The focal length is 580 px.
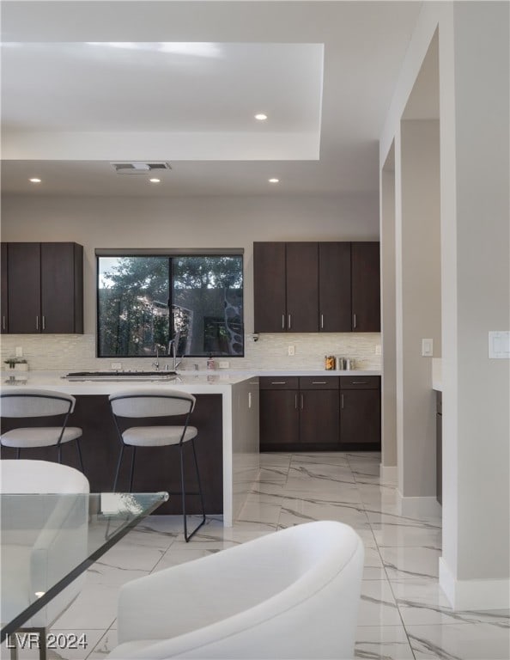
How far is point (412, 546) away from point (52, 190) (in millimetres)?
5429

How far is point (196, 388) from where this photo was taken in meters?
3.74

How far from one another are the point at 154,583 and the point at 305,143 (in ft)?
16.1

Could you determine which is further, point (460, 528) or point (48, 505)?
point (460, 528)

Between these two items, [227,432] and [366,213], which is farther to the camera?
[366,213]

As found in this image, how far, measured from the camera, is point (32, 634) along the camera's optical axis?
7.57 feet

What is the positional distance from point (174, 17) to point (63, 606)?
9.65ft

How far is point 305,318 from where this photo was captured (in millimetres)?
6695

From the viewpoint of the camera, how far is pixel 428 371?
13.4 ft

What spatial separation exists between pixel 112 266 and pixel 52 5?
413 cm

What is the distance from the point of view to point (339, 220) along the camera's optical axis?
6.99 m

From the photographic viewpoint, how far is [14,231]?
7.02 meters

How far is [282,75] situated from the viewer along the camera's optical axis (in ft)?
14.1

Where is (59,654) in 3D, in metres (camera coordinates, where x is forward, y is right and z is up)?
(2.17, -0.73, -1.21)

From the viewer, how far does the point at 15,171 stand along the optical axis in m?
5.89

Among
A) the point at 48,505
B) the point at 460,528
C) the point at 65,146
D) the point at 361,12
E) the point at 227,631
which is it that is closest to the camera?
the point at 227,631

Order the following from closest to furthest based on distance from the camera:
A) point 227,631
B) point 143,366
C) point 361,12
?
point 227,631 < point 361,12 < point 143,366

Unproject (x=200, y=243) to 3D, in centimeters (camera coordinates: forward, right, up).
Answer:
(699, -66, 104)

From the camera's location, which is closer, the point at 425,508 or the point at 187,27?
the point at 187,27

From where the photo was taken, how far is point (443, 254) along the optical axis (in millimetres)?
2809

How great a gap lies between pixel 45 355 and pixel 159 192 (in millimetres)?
2370

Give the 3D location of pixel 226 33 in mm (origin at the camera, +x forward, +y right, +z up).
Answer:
(3346, -166, 1704)

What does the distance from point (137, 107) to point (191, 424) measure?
277 centimetres
